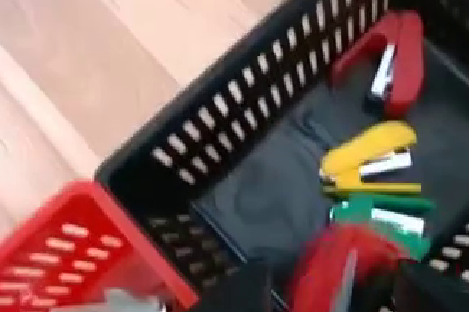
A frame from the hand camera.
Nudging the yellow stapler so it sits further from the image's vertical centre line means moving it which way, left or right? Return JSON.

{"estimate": "right"}

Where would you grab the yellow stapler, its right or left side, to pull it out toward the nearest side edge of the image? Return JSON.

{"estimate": "right"}

